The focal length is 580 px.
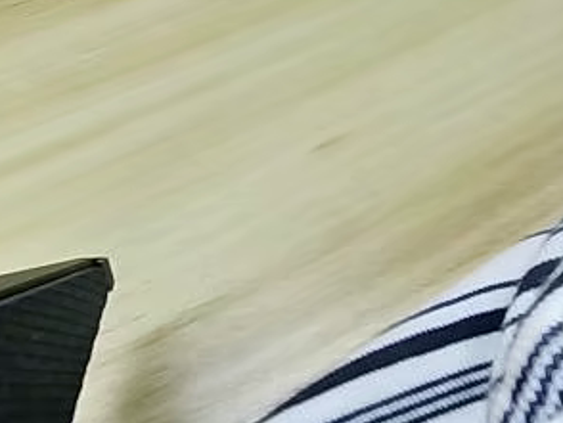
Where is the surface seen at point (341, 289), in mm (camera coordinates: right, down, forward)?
(12, 16, 116)

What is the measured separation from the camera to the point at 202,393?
0.106m

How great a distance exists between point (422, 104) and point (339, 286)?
52 mm

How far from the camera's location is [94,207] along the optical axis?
133 millimetres

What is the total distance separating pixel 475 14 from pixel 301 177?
0.068 m

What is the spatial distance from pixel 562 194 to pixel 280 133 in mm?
66

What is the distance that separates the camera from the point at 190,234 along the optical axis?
12.7cm

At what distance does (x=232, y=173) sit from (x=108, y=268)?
0.117 feet

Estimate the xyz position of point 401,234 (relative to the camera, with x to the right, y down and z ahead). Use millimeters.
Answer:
(26, 5, 121)

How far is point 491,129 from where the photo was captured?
0.134 m

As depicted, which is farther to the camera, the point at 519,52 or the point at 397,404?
the point at 519,52

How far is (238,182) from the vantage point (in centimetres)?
13.3

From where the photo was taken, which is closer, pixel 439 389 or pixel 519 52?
pixel 439 389

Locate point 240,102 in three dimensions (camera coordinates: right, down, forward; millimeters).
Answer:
(-10, -26, 145)

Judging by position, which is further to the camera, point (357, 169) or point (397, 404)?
point (357, 169)

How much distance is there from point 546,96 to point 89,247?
111 mm

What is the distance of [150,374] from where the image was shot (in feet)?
0.362

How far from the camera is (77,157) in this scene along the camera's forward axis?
0.141 metres

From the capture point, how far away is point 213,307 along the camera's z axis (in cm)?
11.7

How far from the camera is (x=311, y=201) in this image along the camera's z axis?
0.128 m
